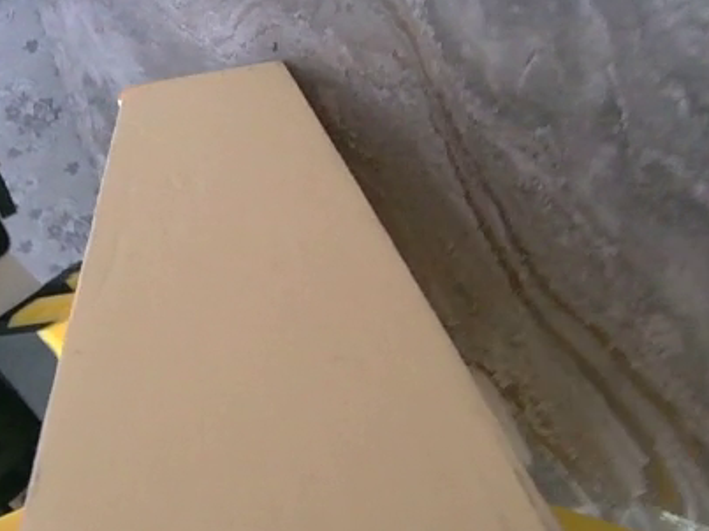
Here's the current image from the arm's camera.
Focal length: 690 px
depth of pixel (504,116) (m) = 0.109
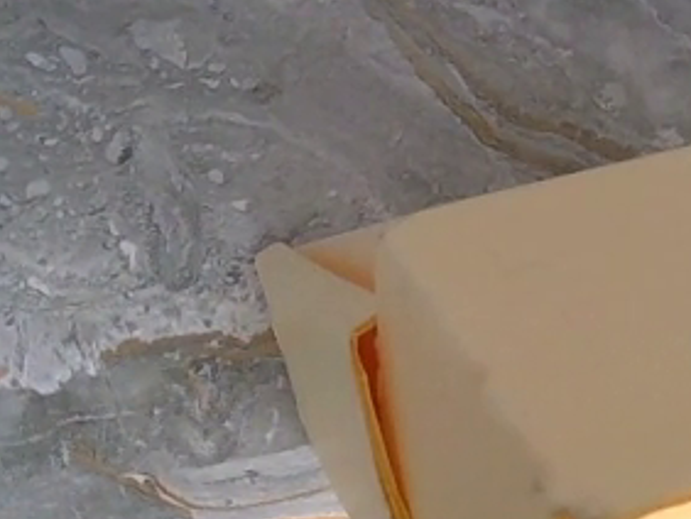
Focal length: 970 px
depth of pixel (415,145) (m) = 0.190
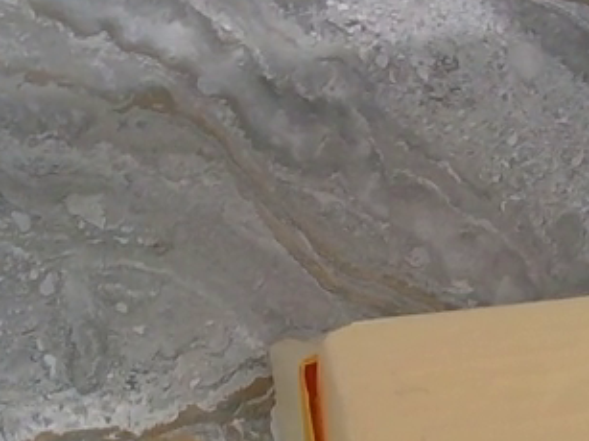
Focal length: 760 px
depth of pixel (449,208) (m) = 0.216
